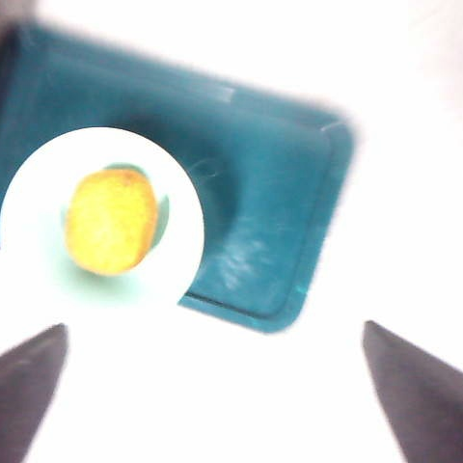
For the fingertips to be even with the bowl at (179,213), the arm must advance 15.9 cm.
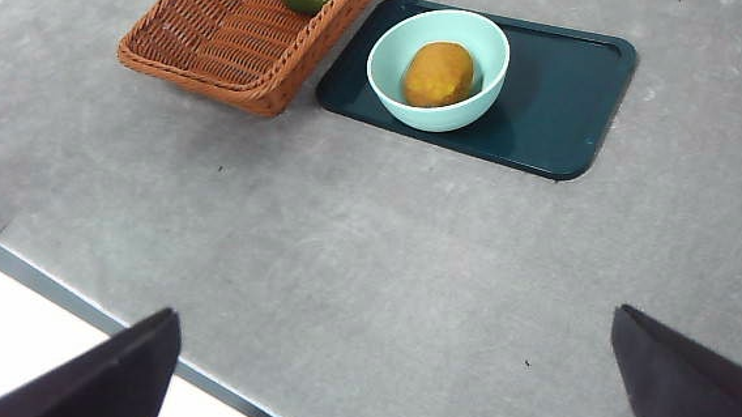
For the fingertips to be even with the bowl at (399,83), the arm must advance 41.8 cm.
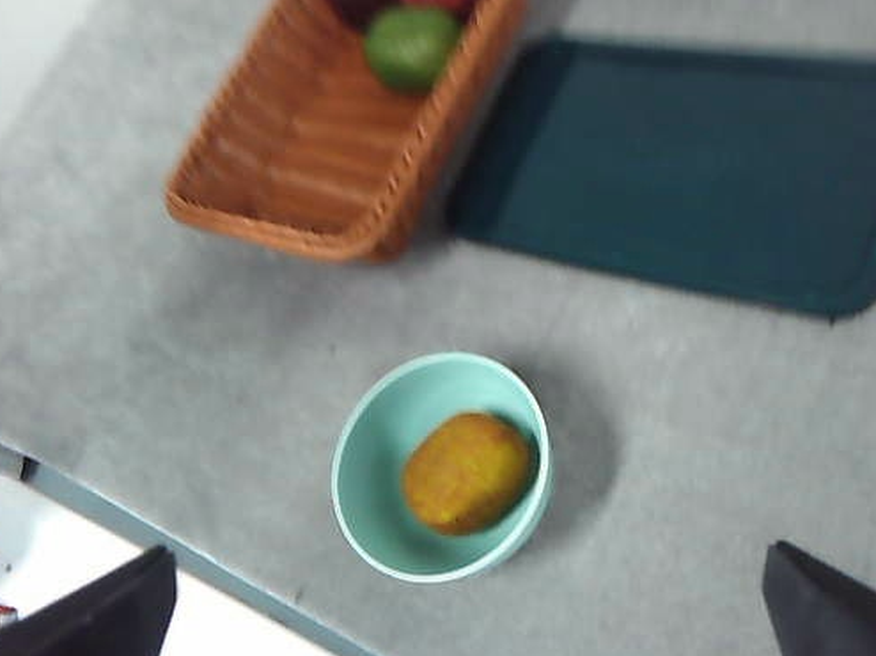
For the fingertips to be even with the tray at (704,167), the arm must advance 37.6 cm.
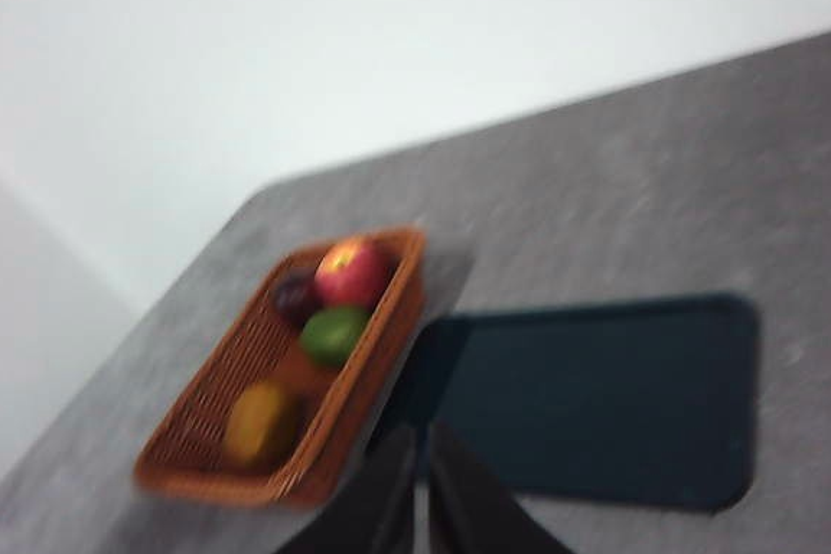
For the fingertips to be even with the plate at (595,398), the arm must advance 27.7 cm.
